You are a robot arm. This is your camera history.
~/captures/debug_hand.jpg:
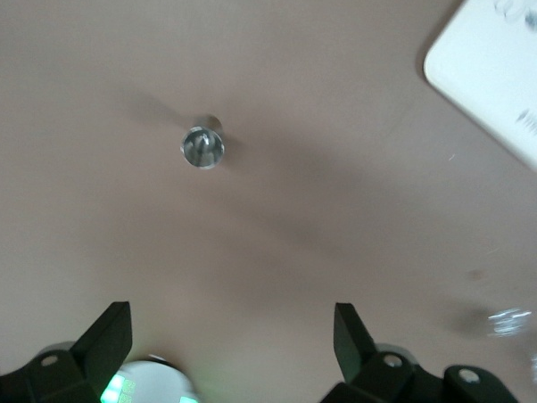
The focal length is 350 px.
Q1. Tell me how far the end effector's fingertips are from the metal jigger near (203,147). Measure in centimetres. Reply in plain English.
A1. Looks like 26.5 centimetres.

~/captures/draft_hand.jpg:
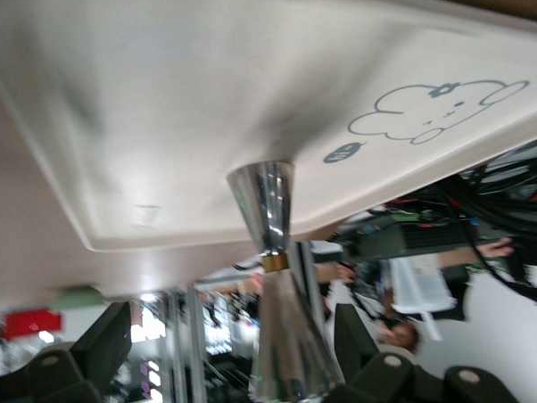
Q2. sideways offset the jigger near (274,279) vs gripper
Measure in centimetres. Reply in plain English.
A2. Something like 2.1 centimetres to the right.

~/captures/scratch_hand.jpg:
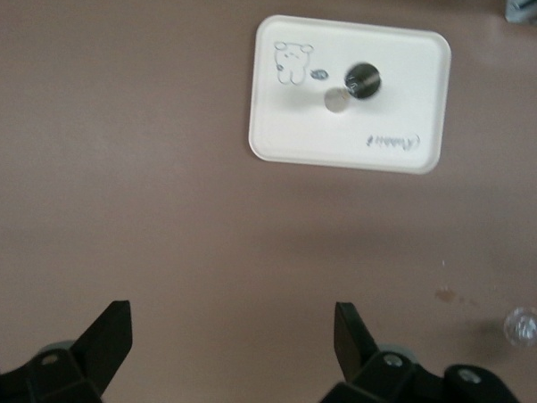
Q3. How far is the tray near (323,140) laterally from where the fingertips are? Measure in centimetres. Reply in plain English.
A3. 11.9 centimetres to the right, roughly.

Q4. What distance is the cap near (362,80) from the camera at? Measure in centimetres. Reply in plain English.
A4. That's 42.8 centimetres.

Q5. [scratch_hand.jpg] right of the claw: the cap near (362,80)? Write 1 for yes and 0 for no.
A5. 1

